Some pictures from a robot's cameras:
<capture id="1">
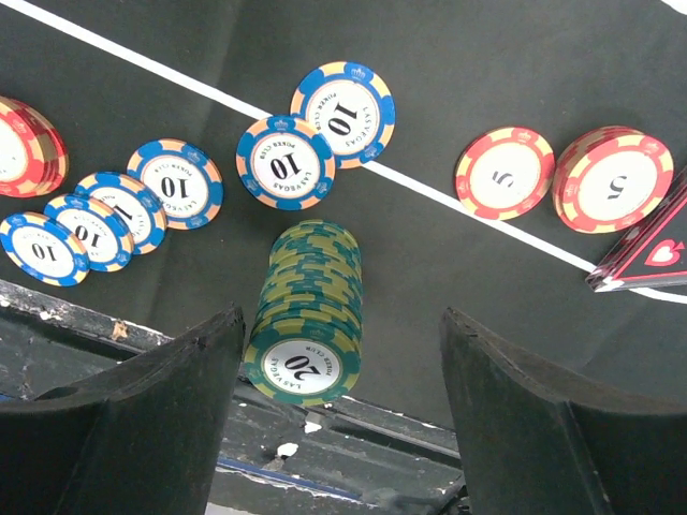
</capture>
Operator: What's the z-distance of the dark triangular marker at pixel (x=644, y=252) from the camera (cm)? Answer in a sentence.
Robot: Looking through the camera, the dark triangular marker at pixel (x=644, y=252) is about 18.5 centimeters away.
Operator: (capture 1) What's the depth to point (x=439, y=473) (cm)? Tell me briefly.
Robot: Point (x=439, y=473) lies at roughly 30.1 centimeters from the camera.
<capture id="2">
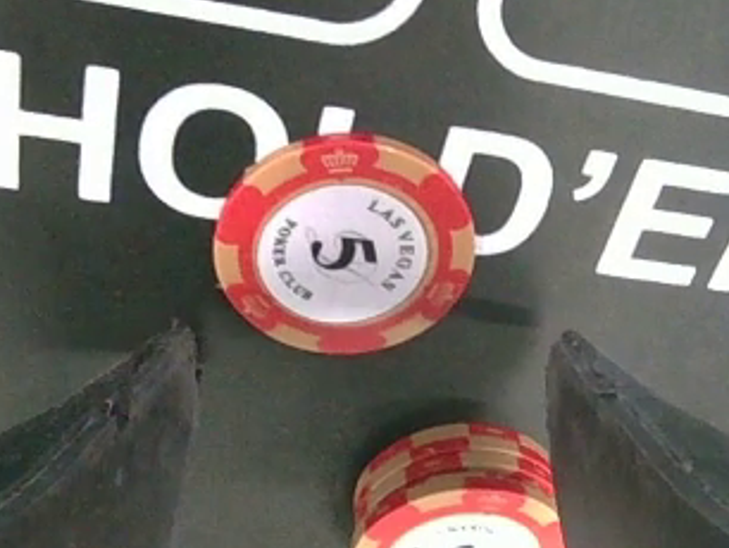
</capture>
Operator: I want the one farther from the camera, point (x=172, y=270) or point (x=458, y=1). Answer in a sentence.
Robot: Depth comparison of point (x=172, y=270) and point (x=458, y=1): the farther is point (x=172, y=270).
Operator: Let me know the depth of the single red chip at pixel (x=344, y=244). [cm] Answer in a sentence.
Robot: The single red chip at pixel (x=344, y=244) lies at roughly 14.3 centimeters from the camera.
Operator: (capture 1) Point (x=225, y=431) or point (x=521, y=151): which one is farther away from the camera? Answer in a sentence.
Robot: Between point (x=225, y=431) and point (x=521, y=151), the greater distance from the camera belongs to point (x=225, y=431).
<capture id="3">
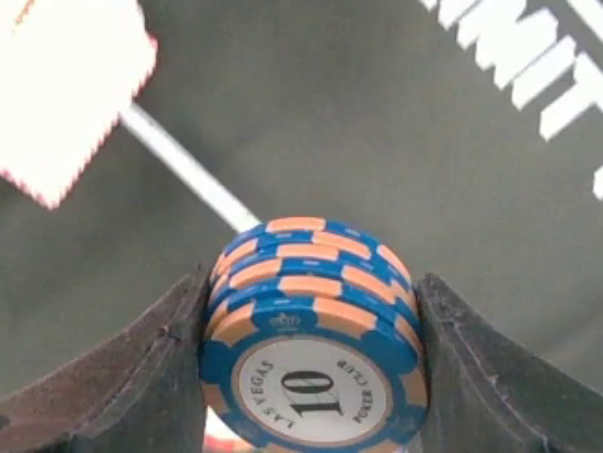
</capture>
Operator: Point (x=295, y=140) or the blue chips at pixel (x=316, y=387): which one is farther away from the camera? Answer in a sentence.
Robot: Of point (x=295, y=140) and the blue chips at pixel (x=316, y=387), the more distant from the viewpoint is point (x=295, y=140).
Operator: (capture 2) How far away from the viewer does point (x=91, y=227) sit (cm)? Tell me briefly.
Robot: Along the camera's viewing axis, point (x=91, y=227) is 14.1 centimeters out.
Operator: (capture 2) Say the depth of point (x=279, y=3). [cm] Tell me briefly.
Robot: Measured from the camera, point (x=279, y=3) is 12.2 centimeters away.
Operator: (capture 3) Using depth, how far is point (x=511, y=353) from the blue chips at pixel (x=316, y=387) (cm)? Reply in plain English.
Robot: Straight-line distance, point (x=511, y=353) to the blue chips at pixel (x=316, y=387): 3.9 centimeters.
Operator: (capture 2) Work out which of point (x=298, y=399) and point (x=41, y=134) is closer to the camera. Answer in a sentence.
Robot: Measured from the camera, the closer of point (x=298, y=399) and point (x=41, y=134) is point (x=41, y=134).
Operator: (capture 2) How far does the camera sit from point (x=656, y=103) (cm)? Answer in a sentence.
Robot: From where the picture was taken, point (x=656, y=103) is about 13.4 centimeters away.
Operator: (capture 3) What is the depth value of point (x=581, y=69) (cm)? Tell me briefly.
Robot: In camera coordinates, point (x=581, y=69) has a depth of 21.4 centimeters.
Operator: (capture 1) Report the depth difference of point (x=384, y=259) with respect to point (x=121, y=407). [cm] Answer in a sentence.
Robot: The camera's distance to point (x=384, y=259) is greater than its distance to point (x=121, y=407) by 13.1 centimeters.
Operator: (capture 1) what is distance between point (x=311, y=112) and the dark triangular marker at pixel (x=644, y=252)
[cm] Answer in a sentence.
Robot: Point (x=311, y=112) and the dark triangular marker at pixel (x=644, y=252) sit about 15.8 centimeters from each other.
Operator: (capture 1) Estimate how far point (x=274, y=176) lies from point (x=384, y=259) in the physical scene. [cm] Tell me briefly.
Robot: distance from point (x=384, y=259) to point (x=274, y=176) is roughly 6.4 centimeters
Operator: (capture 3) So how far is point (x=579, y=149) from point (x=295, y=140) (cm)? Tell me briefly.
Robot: Point (x=579, y=149) and point (x=295, y=140) are 8.9 centimeters apart.
